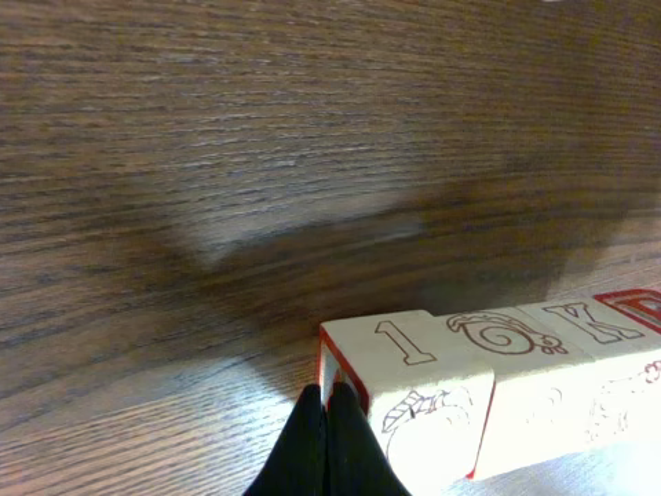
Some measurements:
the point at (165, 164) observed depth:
8.1 cm.
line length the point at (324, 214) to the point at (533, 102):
7.3 cm.
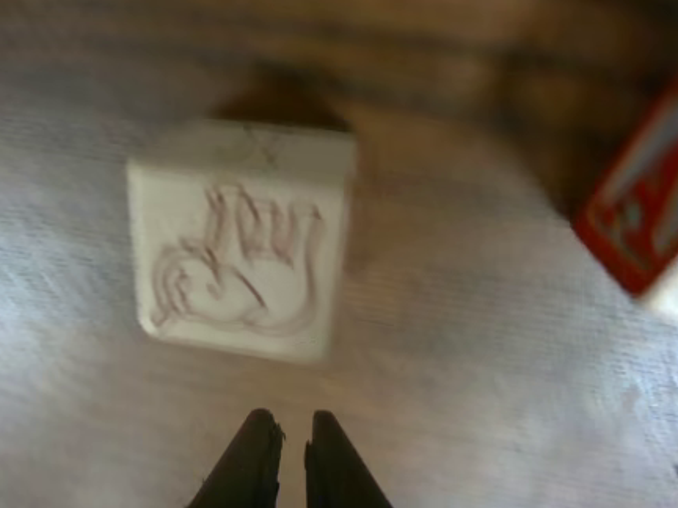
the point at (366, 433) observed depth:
12.4 cm.
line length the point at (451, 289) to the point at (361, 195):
2.7 cm.
